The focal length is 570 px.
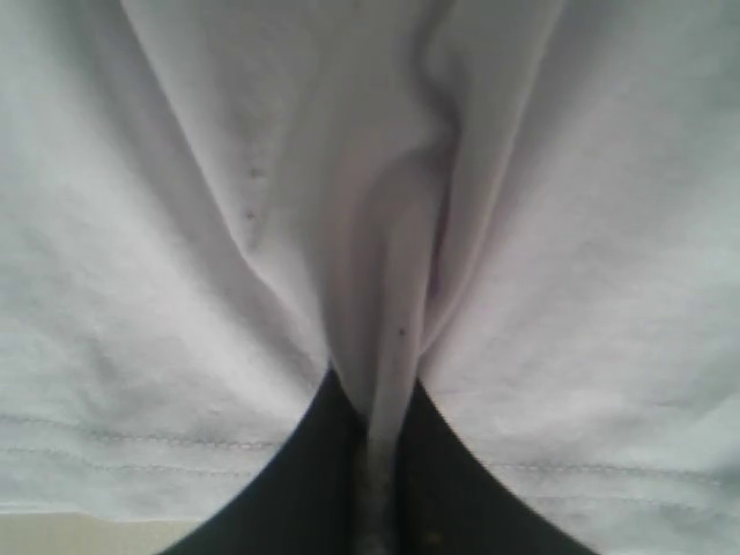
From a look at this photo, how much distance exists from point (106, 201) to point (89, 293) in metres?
0.025

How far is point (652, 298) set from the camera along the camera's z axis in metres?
0.123

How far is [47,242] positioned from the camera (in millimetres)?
119

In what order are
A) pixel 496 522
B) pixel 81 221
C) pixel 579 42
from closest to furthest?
pixel 496 522, pixel 579 42, pixel 81 221

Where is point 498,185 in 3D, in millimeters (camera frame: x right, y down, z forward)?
(24, -13, 106)

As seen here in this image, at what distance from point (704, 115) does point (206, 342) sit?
0.113 meters

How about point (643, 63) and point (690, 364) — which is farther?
point (690, 364)

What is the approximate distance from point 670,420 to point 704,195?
62mm

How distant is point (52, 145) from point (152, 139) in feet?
0.059

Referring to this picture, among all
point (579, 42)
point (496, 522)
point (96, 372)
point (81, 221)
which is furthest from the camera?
point (96, 372)

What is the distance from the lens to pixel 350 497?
0.238 ft

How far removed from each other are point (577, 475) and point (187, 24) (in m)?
0.146

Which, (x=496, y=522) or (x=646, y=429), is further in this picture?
(x=646, y=429)

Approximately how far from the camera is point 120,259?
123 millimetres

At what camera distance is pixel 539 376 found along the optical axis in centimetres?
13.4

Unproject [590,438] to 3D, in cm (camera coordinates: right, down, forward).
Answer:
(5.6, 4.7, 14.6)

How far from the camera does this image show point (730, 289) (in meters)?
0.122

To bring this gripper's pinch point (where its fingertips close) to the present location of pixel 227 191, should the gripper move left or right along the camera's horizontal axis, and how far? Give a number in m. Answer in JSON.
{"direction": "left", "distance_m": 0.027}

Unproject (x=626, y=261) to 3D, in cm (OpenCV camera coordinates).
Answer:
(5.3, 0.1, 11.9)

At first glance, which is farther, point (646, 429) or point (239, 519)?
point (646, 429)

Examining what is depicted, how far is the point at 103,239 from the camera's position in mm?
120

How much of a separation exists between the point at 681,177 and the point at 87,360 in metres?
0.136

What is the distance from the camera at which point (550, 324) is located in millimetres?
126

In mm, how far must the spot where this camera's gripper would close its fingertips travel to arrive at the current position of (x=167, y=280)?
51

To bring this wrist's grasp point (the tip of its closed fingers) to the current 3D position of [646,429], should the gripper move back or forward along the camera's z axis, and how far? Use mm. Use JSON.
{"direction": "forward", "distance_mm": 24}

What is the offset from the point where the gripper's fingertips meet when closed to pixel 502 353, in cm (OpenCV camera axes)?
(3.1, -1.0, 1.0)

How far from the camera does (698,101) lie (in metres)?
0.103
